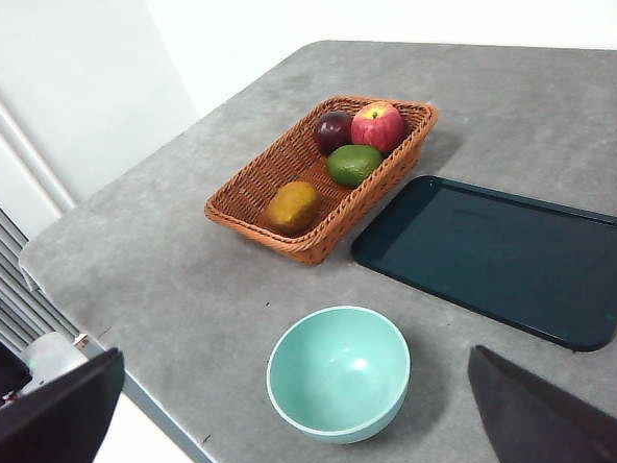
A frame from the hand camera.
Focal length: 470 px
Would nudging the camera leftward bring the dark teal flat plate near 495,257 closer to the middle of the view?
no
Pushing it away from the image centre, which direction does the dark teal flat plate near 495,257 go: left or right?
right
